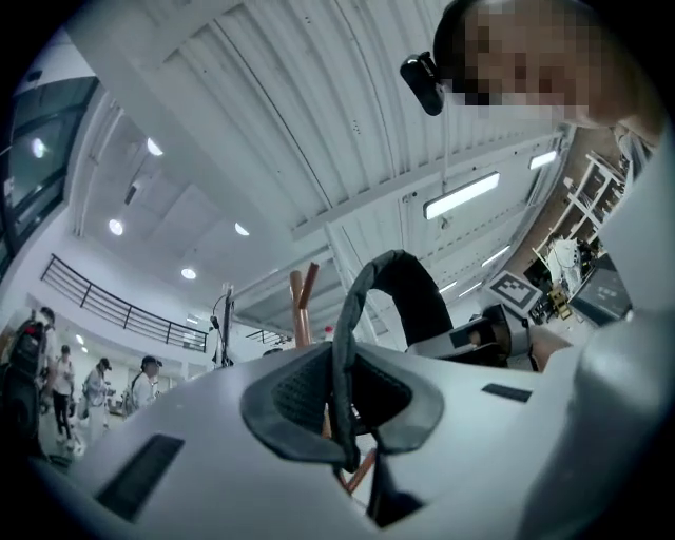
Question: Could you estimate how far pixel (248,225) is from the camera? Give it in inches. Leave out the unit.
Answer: 48.0

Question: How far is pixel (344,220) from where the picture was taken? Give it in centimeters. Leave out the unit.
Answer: 151.0

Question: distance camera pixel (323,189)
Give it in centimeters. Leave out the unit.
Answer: 139.1

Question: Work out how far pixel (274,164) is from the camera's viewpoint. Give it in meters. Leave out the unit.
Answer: 1.085

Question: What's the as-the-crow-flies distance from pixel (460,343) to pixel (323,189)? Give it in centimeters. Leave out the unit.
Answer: 151.7

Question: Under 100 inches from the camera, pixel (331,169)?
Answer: Yes.

